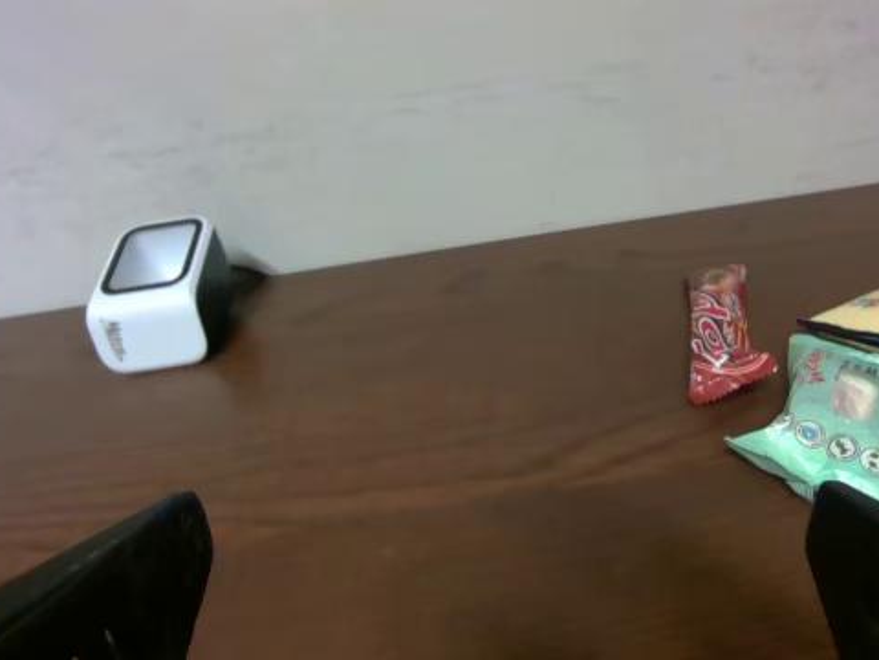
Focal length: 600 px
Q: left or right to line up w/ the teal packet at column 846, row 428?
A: Right
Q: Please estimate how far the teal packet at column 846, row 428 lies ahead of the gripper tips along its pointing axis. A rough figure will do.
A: 0.18 m
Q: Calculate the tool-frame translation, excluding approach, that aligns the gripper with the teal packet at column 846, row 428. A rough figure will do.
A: Right 0.17 m / down 0.10 m
